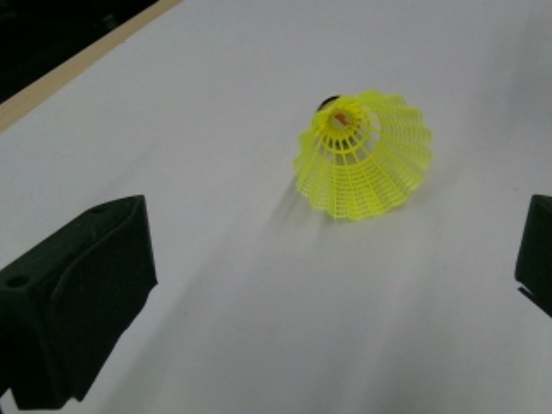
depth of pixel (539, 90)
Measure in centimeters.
22.9
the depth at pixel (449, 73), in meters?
0.260
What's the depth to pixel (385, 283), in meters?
0.164
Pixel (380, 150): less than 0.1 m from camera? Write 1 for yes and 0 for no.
0
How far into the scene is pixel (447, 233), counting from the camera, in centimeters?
17.4
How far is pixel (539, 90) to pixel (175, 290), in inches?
10.0
